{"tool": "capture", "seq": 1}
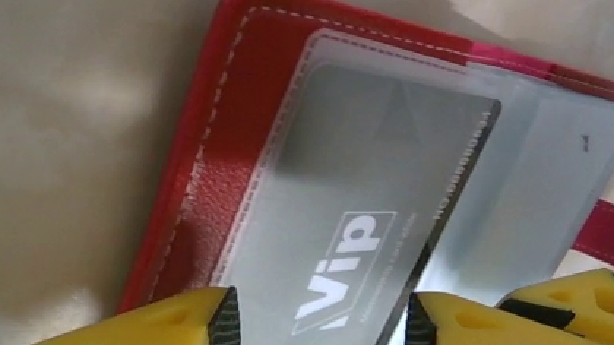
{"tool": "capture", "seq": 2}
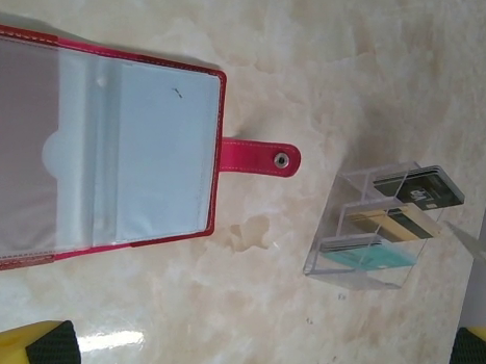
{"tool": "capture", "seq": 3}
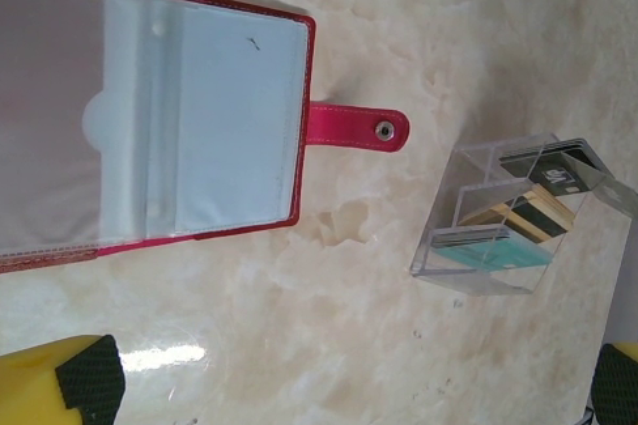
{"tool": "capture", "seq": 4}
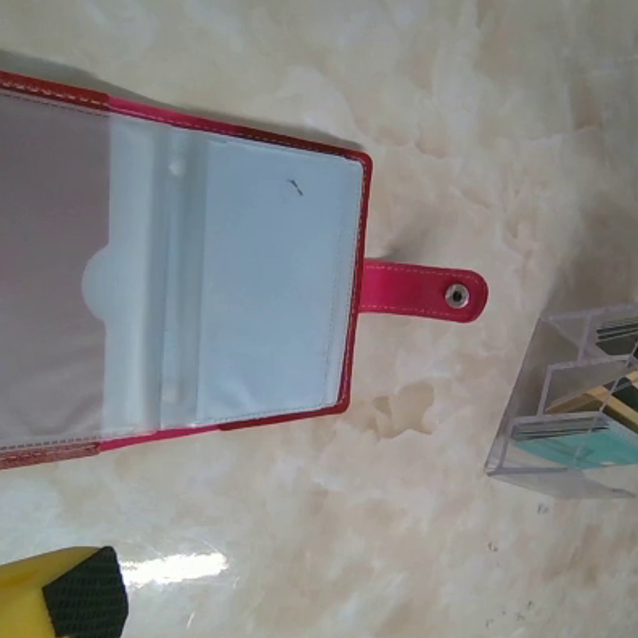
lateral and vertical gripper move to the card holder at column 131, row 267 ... left by 0.08 m, up by 0.01 m
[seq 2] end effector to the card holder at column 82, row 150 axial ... 0.11 m
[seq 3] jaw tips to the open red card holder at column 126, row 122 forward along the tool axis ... 0.11 m
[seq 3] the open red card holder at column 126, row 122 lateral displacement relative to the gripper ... left by 0.09 m
